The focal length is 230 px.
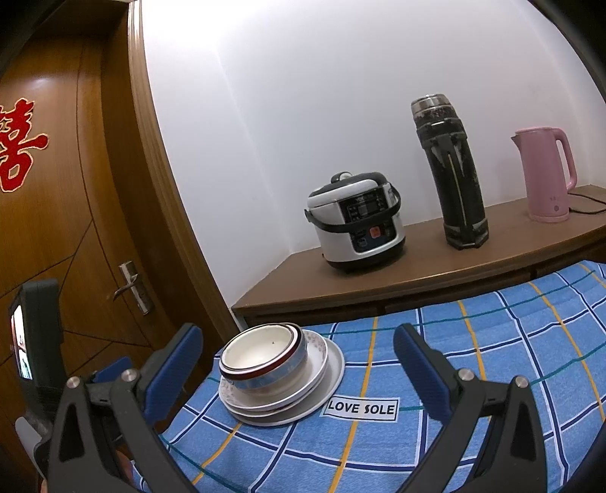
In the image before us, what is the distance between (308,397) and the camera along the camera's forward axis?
255mm

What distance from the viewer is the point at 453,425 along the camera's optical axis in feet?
0.139

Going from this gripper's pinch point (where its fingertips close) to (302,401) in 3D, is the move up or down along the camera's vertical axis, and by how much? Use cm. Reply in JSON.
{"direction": "down", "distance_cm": 14.0}

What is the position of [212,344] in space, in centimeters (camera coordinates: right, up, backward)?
(-21.9, -22.4, -55.6)

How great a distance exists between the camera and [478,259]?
338 millimetres

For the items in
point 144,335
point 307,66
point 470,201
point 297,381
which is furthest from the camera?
point 307,66

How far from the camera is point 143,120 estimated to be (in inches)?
16.10

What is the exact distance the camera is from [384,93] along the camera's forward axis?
583 mm

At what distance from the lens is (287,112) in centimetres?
73.2

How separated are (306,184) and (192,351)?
780 mm

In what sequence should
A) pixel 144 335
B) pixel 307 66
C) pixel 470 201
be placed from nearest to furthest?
pixel 470 201 → pixel 144 335 → pixel 307 66

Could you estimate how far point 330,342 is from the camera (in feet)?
1.209

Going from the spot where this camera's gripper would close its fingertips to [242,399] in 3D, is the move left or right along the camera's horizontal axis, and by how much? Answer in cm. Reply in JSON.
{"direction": "left", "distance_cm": 7.4}

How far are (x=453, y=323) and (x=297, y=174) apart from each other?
0.699m

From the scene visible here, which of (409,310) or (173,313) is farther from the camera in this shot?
(173,313)

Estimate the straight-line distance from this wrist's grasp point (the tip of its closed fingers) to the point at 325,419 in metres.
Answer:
0.187

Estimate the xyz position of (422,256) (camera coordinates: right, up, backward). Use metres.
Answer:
(0.277, 0.008, -0.456)

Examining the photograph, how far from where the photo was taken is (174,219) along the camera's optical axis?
47.6 centimetres

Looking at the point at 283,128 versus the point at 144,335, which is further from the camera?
the point at 283,128

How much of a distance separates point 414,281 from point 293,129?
667 millimetres

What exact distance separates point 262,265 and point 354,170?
440 mm

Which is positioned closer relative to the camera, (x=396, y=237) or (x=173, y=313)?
(x=396, y=237)

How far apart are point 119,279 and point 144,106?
46.7 centimetres

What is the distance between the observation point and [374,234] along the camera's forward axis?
461 mm

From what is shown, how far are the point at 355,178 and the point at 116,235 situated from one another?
2.089ft

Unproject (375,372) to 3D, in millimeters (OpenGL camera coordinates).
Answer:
(109, -154, -279)

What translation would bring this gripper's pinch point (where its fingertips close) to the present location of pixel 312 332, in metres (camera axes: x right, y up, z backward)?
(0.025, -0.078, -0.224)
